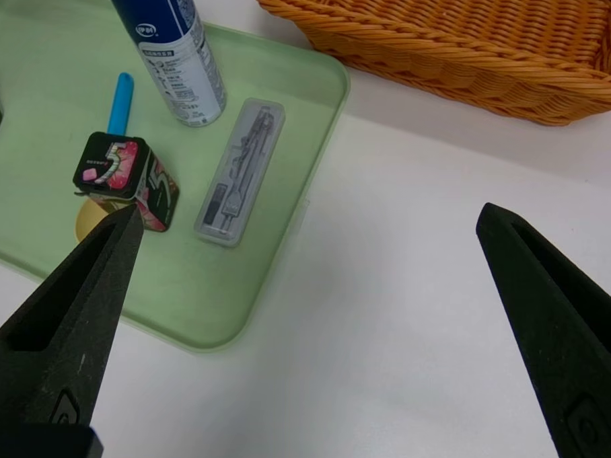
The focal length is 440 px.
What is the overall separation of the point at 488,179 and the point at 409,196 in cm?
6.2

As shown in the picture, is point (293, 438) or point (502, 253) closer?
point (502, 253)

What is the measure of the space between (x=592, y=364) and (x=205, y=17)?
1.423ft

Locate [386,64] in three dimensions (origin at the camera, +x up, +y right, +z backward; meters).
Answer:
(0.132, 0.064, -0.358)

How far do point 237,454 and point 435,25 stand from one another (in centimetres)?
37.5

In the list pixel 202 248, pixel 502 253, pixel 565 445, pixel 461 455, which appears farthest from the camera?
pixel 202 248

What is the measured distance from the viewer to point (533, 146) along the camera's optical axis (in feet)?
1.168

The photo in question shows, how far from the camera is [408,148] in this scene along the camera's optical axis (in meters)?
0.359

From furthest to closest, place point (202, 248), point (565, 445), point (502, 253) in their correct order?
point (202, 248) > point (502, 253) > point (565, 445)

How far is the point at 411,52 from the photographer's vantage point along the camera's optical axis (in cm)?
29.3

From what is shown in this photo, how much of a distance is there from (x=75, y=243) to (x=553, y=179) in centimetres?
37.7

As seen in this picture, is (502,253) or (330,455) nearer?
(502,253)

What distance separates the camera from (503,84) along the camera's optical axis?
1.036ft

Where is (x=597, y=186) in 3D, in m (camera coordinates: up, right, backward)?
(0.031, 0.217, -0.343)

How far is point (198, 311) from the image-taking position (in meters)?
0.319

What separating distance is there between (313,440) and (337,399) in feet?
0.102

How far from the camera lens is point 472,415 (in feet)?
0.955

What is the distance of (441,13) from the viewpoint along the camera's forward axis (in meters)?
0.391

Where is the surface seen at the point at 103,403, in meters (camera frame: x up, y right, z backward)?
(-0.126, -0.146, -0.300)

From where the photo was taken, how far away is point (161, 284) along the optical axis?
0.326 meters

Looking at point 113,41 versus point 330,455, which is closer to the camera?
point 330,455

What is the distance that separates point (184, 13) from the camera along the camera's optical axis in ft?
0.881

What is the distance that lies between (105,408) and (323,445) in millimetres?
156
